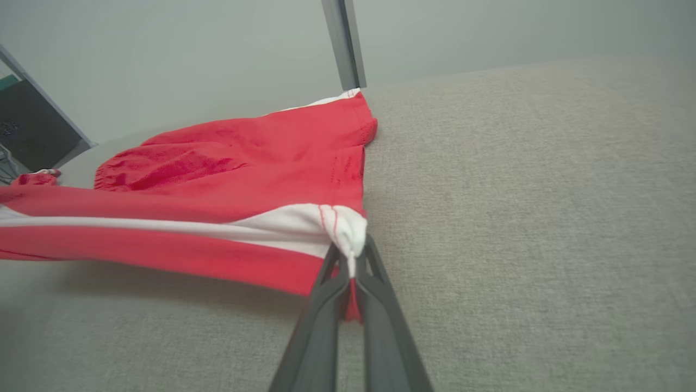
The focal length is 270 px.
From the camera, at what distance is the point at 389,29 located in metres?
0.598

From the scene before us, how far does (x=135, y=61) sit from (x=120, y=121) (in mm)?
258

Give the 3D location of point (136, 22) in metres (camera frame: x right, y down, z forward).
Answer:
(-0.539, -0.500, 0.657)

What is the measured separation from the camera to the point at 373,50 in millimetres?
637

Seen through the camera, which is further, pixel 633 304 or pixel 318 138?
pixel 318 138

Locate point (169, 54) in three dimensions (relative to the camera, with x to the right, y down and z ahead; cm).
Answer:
(-48.1, -44.2, 70.8)

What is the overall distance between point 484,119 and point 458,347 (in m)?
0.214

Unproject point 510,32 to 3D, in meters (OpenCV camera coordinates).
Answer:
(0.354, -0.400, 0.564)

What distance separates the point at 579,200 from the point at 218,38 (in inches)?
32.15

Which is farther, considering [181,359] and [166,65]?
[166,65]

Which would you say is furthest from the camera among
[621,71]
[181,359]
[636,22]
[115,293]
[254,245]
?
[636,22]

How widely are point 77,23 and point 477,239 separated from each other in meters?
1.085

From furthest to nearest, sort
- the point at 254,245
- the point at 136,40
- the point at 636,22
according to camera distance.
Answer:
1. the point at 136,40
2. the point at 636,22
3. the point at 254,245

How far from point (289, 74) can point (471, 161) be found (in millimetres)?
651

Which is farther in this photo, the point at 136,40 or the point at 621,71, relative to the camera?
the point at 136,40

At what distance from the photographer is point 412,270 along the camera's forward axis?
0.546 ft

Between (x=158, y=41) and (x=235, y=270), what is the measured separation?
2.826 ft

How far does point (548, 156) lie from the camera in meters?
0.205

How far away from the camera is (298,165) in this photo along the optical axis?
0.716 ft

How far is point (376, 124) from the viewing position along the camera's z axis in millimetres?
267

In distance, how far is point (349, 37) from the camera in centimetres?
63.7

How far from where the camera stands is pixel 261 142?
276 mm

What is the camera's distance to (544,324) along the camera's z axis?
132 millimetres
